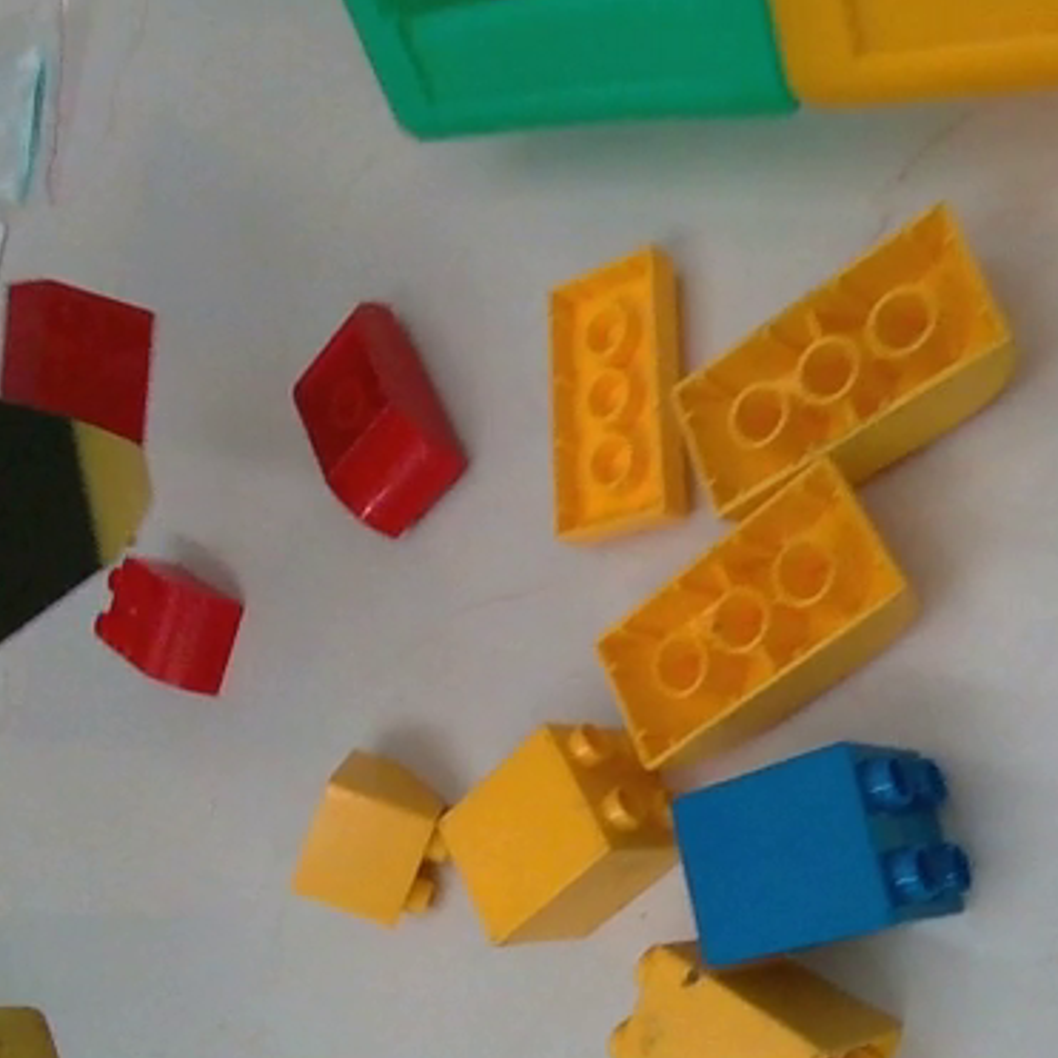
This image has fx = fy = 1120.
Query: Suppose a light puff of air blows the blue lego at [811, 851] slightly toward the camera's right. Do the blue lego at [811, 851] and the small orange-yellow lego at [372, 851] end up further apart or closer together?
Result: Further apart
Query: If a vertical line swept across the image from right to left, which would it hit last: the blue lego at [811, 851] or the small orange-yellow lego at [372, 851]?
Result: The small orange-yellow lego
